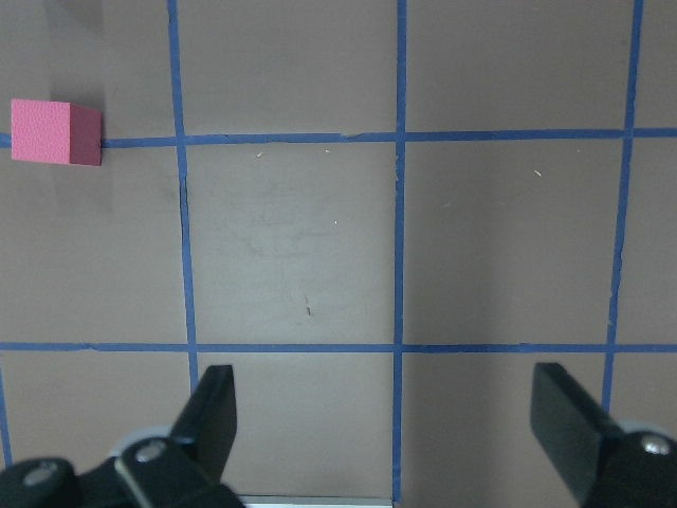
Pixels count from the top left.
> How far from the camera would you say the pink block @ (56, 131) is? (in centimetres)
49 cm.
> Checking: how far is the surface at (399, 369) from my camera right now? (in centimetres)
57 cm.
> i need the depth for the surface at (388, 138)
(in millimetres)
533 mm.
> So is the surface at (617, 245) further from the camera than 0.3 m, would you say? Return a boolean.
True
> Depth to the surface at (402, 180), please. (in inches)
21 in.
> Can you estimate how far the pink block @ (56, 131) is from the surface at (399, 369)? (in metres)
0.44 m.
